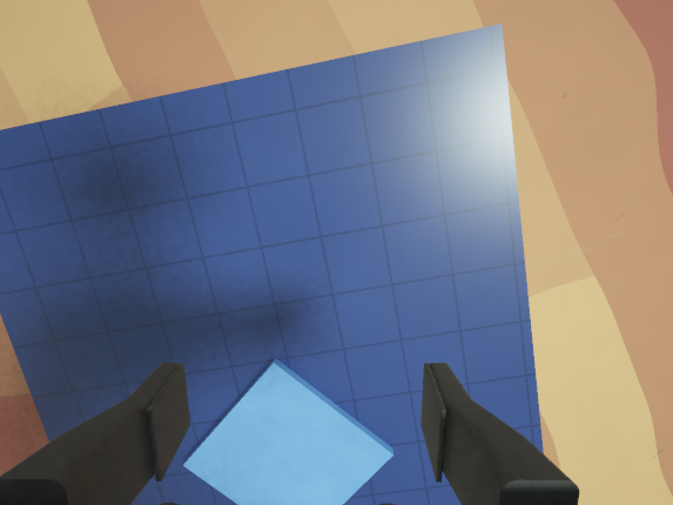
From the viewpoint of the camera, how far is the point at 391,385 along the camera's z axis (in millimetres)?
251

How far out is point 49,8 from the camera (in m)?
0.216

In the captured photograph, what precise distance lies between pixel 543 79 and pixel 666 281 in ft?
0.393

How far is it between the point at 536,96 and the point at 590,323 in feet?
0.389

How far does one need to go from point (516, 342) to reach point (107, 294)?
21.9 centimetres

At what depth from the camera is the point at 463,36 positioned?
21.0 cm

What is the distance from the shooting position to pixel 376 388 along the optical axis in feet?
0.825

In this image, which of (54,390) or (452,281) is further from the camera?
(54,390)

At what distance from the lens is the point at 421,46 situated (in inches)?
8.32

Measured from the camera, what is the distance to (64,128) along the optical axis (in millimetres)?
228

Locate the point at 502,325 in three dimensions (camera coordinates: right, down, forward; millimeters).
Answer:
(87, 39, 240)

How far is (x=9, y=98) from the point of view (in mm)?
226

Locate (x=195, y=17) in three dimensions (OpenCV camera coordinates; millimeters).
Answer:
(-65, -108, 214)

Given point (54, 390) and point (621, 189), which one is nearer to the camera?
point (621, 189)

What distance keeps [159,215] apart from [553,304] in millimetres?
208

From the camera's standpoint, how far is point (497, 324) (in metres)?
0.240
